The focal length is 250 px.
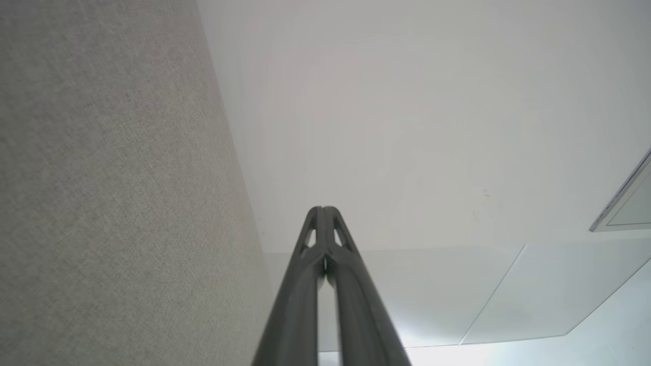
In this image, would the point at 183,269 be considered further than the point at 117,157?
Yes

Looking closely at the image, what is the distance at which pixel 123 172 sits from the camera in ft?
0.516

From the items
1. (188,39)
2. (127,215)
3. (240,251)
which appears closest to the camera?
(127,215)

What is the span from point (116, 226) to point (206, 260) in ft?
0.374

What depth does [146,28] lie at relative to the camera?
0.179m

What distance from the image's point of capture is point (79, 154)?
5.10 inches

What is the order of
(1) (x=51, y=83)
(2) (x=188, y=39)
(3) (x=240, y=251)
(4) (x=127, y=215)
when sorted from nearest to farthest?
(1) (x=51, y=83)
(4) (x=127, y=215)
(2) (x=188, y=39)
(3) (x=240, y=251)

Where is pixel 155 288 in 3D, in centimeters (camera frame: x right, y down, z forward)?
(-12.7, 8.6, 18.2)

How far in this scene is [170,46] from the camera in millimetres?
207

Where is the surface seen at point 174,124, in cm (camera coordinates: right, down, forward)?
(-12.8, -4.3, 20.8)

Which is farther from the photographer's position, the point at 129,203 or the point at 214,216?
the point at 214,216

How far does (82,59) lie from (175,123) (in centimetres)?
8.2

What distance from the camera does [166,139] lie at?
0.647 ft

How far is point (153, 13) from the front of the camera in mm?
187

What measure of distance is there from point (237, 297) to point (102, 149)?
253 mm

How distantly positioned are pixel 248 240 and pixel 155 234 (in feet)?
0.642

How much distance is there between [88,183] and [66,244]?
1.34 inches

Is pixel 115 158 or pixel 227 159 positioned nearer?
pixel 115 158

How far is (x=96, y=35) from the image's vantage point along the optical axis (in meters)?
0.138

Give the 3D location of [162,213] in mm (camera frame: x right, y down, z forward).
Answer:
(-127, 30, 191)

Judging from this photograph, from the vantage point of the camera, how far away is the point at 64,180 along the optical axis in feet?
0.399

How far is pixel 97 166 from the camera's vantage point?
0.140 metres

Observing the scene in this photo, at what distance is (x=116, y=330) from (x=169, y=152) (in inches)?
5.06
